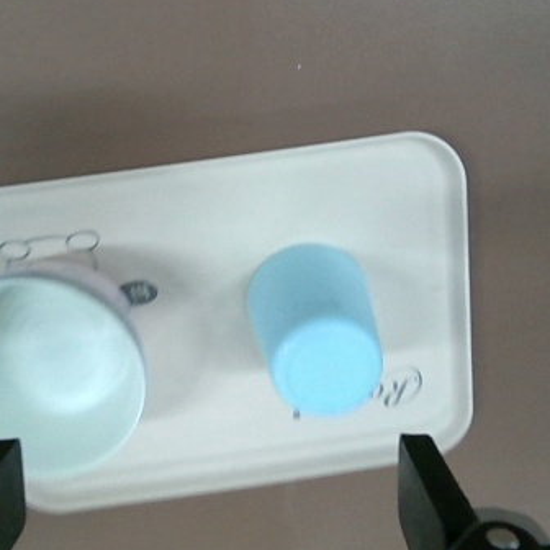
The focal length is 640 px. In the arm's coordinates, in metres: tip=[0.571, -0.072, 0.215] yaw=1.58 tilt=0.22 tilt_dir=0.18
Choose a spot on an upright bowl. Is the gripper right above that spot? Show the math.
Upright bowl: at (31, 370)
Going straight down, the gripper lands at: (220, 202)
Error right in the image ≈ -0.116 m
Error up in the image ≈ -0.095 m
Image right, in the arm's axes = (cos(yaw), sin(yaw)) = (cos(1.58), sin(1.58)) = (-0.009, 1.000)
Image up, in the arm's axes = (-sin(yaw), cos(yaw)) = (-1.000, -0.009)
Move = error right · image right + error up · image up = -0.116 · (-0.009, 1.000) + (-0.095) · (-1.000, -0.009) = (0.096, -0.115) m
Target = tip + move = (0.571, -0.072) + (0.096, -0.115) = (0.667, -0.187) m
Distance to move = √(0.096² + (-0.115)²) = 0.150 m
Lined up (within 0.02 m)? 0.150 ≥ 0.02, so no
